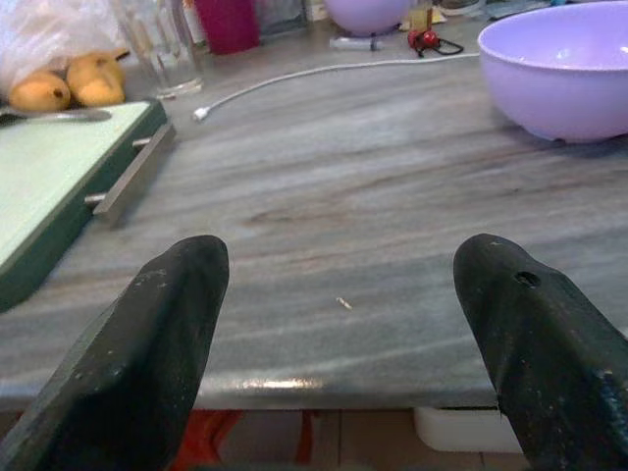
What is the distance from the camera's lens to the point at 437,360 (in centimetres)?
15.4

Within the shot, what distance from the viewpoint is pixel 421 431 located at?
754 mm

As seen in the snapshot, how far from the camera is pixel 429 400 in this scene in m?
0.150

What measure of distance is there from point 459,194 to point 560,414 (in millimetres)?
185

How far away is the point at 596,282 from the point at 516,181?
0.276 feet

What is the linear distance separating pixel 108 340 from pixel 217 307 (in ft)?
0.123

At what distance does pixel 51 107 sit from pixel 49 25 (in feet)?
0.274

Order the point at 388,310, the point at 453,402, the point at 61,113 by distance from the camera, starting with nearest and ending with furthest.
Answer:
the point at 453,402 < the point at 388,310 < the point at 61,113

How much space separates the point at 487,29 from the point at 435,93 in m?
0.080

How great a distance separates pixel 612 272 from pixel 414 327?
0.092m

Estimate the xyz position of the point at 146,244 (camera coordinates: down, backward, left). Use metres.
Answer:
(0.006, -0.245, 0.106)

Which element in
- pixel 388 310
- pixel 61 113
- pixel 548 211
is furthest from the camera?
pixel 61 113

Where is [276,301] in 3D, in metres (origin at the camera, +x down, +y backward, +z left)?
(0.032, -0.191, 0.020)

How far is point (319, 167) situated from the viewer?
28.6 cm

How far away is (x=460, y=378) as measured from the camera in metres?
0.148

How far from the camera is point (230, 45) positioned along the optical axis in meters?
0.588

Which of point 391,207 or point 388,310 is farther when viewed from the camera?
point 391,207

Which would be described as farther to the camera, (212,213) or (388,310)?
(212,213)

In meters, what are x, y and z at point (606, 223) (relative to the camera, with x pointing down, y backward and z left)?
(-0.006, -0.197, -0.144)

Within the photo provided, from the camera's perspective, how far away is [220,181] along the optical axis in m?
0.294

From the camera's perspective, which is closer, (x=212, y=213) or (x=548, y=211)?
(x=548, y=211)

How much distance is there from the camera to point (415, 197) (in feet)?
0.785

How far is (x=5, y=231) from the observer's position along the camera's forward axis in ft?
0.793
